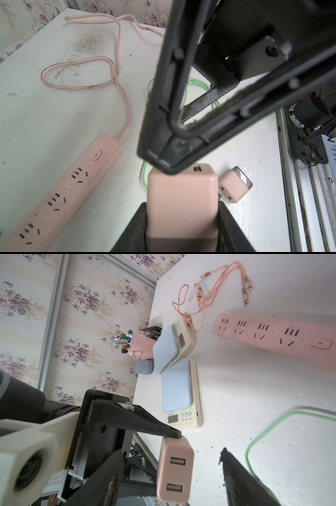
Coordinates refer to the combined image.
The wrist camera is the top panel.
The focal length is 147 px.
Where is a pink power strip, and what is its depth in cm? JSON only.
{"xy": [67, 189], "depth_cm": 23.0}
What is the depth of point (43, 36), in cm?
43.1
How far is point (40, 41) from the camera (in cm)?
42.1
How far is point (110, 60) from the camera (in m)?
0.401
